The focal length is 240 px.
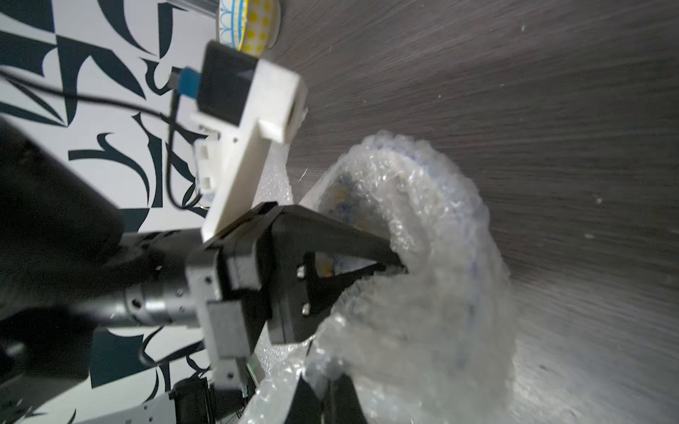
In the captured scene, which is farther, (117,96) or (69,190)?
(117,96)

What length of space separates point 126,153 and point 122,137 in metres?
0.03

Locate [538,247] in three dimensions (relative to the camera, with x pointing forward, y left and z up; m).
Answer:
(0.114, -0.100, -0.015)

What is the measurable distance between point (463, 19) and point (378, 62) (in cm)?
6.4

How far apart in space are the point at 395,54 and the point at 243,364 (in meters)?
0.20

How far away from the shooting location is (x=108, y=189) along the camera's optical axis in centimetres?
55.4

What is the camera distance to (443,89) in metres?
0.15

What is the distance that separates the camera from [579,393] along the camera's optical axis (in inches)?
4.14

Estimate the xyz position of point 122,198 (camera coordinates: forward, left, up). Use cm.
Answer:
(57.1, 49.9, 3.3)

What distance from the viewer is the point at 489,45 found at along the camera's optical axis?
0.412ft

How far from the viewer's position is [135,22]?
1.726 feet

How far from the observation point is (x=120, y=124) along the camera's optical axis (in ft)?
1.79

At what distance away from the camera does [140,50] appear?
21.25 inches

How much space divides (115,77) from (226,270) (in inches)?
26.59

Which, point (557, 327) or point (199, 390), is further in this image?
point (199, 390)

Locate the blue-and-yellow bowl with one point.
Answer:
[343, 194]

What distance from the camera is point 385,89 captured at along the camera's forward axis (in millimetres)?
182

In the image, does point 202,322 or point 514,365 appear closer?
point 202,322
